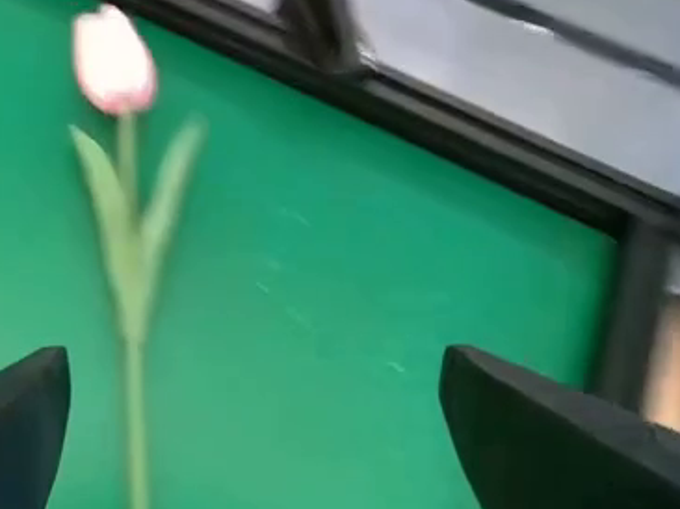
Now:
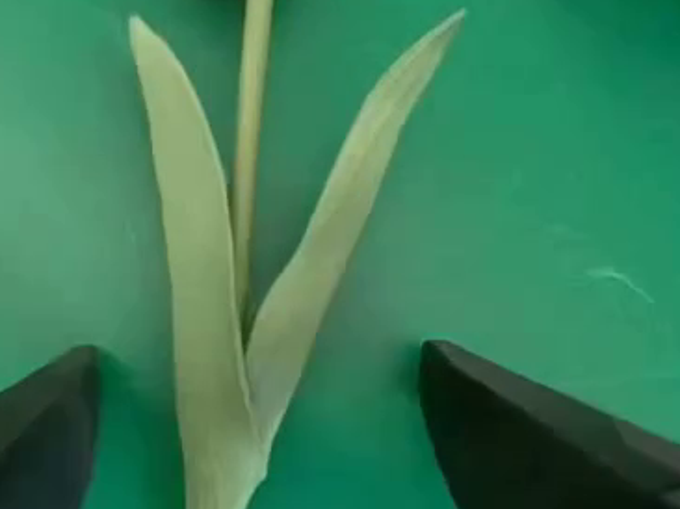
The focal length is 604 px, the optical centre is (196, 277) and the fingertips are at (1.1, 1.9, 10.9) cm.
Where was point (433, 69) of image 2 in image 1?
[199, 145]
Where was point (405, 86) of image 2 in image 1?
[187, 150]
